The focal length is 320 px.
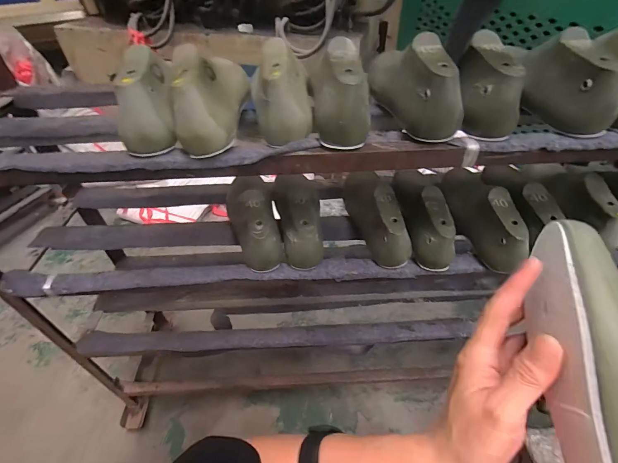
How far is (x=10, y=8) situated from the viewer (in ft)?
5.722

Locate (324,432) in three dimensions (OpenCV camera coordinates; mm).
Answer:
(15, 188, 303)

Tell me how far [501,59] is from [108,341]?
2.710 feet

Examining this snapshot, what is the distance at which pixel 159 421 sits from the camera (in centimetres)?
95.7

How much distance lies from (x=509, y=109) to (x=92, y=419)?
125.9 centimetres

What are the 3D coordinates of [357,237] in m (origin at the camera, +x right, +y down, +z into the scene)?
(0.089, 0.011, 0.593)

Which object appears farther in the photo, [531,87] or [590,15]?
[590,15]

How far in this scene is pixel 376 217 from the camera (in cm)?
52.0

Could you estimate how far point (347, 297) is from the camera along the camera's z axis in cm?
77.7

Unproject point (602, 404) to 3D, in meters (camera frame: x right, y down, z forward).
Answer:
(0.165, 0.097, 0.182)

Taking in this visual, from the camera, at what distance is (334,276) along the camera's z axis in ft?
1.705

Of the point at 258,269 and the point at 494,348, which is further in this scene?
the point at 258,269

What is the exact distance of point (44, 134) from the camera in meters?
0.441

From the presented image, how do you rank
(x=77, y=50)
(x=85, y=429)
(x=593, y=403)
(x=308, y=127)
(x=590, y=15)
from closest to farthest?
(x=593, y=403)
(x=308, y=127)
(x=85, y=429)
(x=590, y=15)
(x=77, y=50)

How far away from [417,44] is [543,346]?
350 mm

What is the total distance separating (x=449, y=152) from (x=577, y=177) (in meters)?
0.353

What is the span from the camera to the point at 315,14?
132.1cm

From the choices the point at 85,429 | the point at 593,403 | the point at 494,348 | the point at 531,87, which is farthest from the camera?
the point at 85,429

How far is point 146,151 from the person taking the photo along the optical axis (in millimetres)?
359

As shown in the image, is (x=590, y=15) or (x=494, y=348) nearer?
(x=494, y=348)

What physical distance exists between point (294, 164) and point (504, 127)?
0.240 m

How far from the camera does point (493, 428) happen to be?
206mm

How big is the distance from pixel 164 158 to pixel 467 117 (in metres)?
0.349
